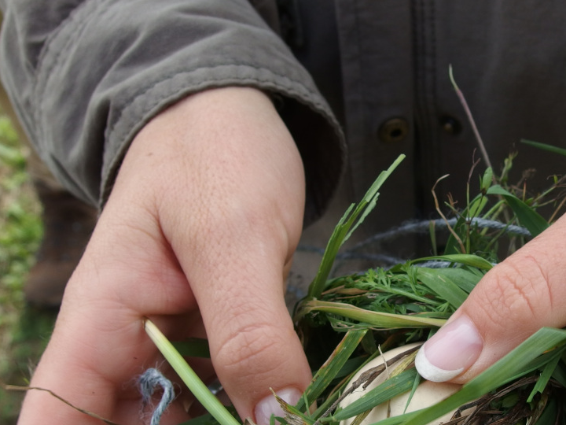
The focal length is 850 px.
Prompt: How far off is the blue thread located at x=157, y=414 from whoever took this picture?
A: 26.3 cm
B: 56.7 cm
Response: A: 26.3 cm

Prompt: Is the white egg located at x=402, y=400 or the jacket cuff located at x=163, y=72 the nearer one?
A: the white egg
B: the jacket cuff
Response: A: the white egg

Prompt: Please determine how far apart the white egg located at x=402, y=400 and the blue thread located at x=157, y=414 are.
A: 3.8 cm
B: 7.7 cm
Response: B: 7.7 cm

